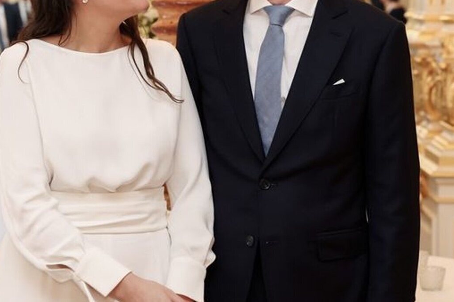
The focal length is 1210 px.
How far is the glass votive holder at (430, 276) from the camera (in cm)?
345.9
